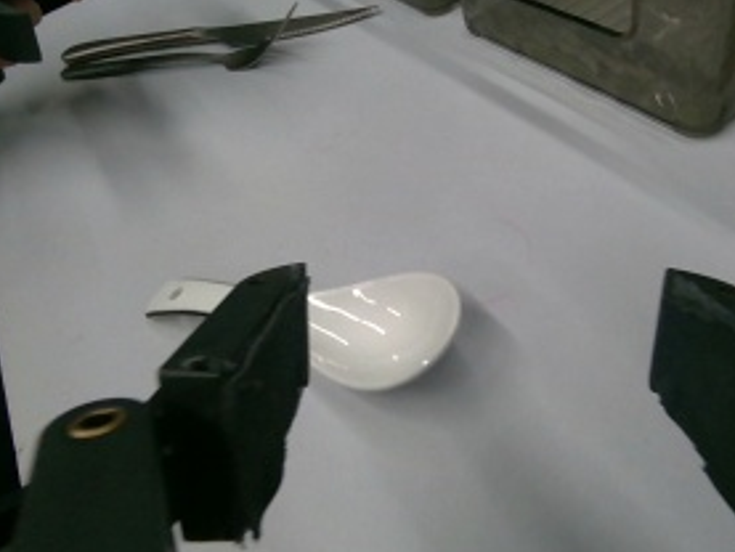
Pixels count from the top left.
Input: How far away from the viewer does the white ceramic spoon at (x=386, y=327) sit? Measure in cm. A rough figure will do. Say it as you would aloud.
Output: Eighteen centimetres.
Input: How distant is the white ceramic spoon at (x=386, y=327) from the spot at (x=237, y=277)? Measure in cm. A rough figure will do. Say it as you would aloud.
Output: Eight centimetres.
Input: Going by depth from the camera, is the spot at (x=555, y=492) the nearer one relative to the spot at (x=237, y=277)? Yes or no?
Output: Yes.
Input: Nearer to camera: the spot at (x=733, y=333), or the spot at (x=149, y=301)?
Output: The spot at (x=733, y=333).
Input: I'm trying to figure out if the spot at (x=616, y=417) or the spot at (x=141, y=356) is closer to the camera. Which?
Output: The spot at (x=616, y=417).
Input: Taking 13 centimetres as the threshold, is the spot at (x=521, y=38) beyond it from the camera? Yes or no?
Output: Yes.
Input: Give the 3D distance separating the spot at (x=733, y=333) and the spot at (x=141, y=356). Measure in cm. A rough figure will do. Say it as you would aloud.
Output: Twenty-one centimetres.
